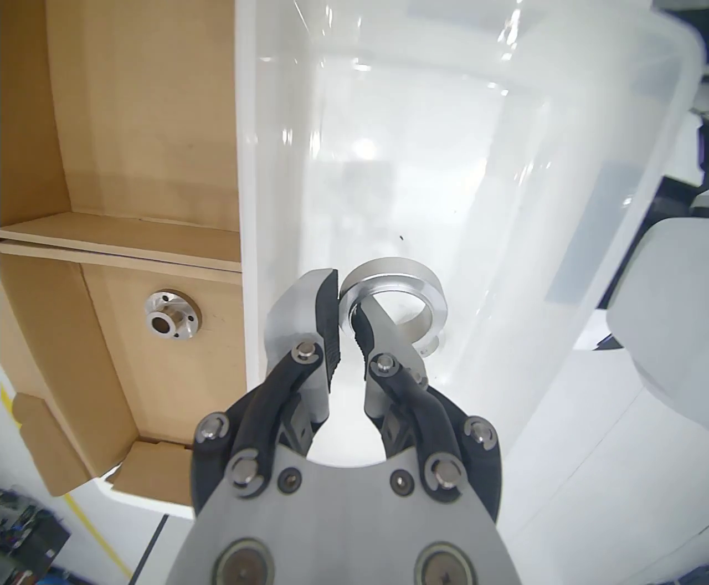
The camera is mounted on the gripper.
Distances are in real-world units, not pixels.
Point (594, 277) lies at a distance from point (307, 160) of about 27 cm.
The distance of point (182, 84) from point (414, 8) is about 17 cm.
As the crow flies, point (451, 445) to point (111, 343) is 37 cm.
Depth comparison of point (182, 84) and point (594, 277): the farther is point (594, 277).
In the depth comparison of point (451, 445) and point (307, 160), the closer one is point (451, 445).
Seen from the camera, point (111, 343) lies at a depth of 29 cm.
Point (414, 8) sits 16 cm from the camera.
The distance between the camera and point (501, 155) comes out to 20 cm.
